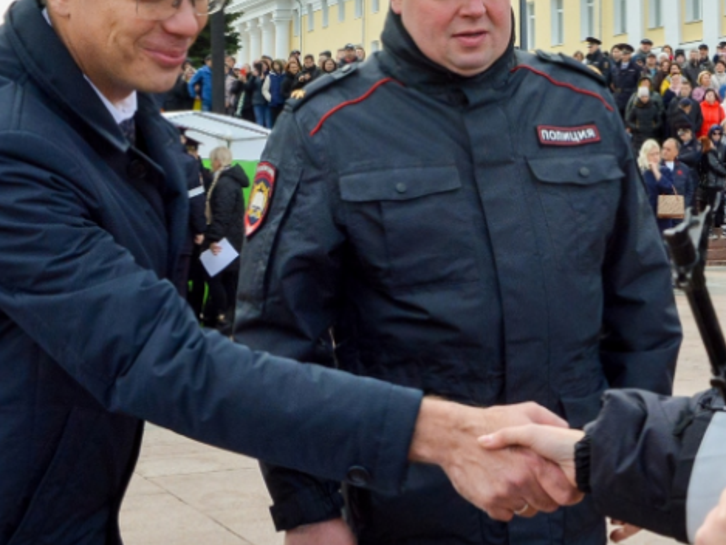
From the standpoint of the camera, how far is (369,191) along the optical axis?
113 inches

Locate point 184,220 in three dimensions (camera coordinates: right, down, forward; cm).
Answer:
(-30, -9, 247)

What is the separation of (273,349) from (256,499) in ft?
15.7

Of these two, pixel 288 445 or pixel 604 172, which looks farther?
pixel 604 172

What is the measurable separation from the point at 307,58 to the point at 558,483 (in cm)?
2916

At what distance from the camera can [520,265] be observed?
113 inches

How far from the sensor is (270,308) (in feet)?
9.42

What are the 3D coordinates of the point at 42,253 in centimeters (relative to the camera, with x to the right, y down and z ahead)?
(-44, -3, 204)

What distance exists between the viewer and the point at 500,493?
2.24 m

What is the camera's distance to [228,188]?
571 inches

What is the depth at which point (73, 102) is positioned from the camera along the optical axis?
7.18ft

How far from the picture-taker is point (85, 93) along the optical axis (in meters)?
2.21

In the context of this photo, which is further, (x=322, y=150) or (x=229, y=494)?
(x=229, y=494)

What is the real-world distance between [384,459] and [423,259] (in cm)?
78

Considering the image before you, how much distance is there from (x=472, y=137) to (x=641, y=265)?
461 mm

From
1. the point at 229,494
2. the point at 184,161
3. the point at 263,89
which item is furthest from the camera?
the point at 263,89

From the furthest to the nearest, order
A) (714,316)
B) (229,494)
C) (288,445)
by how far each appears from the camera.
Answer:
(229,494)
(288,445)
(714,316)

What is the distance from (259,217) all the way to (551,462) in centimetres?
100

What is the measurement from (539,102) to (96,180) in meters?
1.16

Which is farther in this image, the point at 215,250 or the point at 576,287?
the point at 215,250

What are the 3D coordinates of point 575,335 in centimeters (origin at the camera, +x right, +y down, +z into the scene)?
(42, 12, 292)

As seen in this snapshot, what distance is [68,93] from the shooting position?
2.19 m

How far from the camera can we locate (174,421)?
6.82 feet
